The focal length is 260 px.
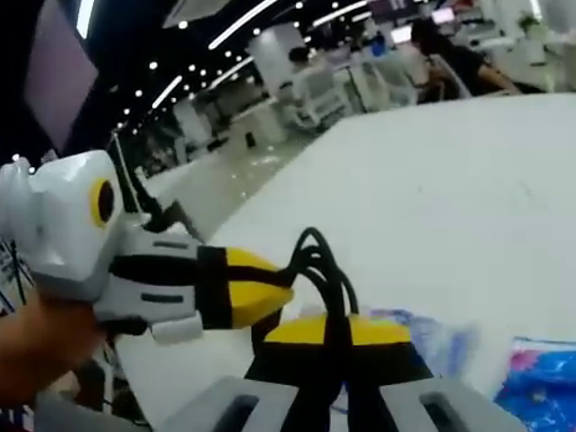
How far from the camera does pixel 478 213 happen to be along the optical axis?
321mm

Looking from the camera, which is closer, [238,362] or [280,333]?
[280,333]

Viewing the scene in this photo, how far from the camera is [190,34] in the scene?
11.875ft

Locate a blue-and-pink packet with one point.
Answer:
(560, 386)

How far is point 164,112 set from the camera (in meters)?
4.972

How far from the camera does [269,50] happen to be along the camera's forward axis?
4.584 m

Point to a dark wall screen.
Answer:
[58,63]

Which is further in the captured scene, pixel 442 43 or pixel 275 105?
pixel 275 105

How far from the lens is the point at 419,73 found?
165.4 cm

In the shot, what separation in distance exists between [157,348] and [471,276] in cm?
53.9

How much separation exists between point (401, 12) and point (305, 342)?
11.069 ft

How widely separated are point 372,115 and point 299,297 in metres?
0.877

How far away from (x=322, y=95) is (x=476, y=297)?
2.630 meters

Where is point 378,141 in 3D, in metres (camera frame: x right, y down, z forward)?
(0.262, -0.220, 0.720)

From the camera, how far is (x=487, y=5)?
2.514 metres

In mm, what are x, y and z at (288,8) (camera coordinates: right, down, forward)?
(-210, -4069, 4019)

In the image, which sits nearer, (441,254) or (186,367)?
(441,254)

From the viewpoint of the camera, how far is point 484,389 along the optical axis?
0.149 meters

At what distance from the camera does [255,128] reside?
4.527m
